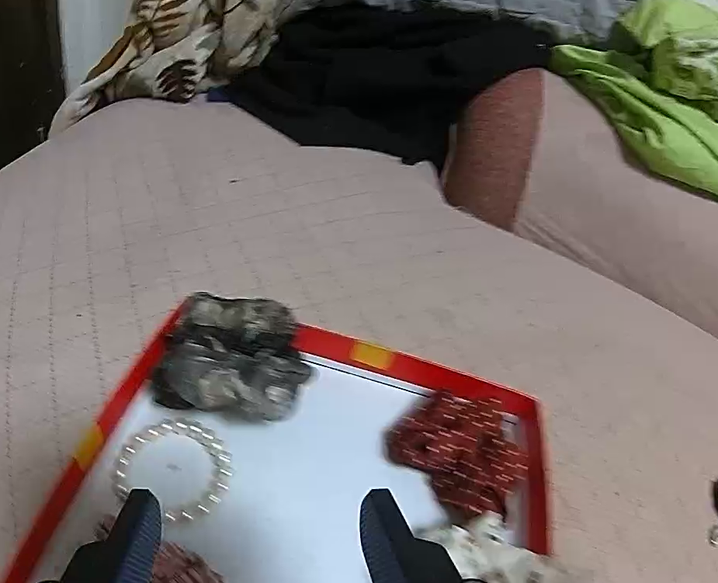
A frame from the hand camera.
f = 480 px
depth to the spot at (366, 290) (cm): 42.1
depth to the spot at (538, 133) (cm): 58.0
depth to the spot at (500, 39) (cm): 60.9
depth to the spot at (294, 30) (cm): 64.7
depth to the spot at (528, 241) (cm): 60.4
depth to the spot at (432, 377) (cm): 32.5
the spot at (400, 489) range from camera (cm): 26.6
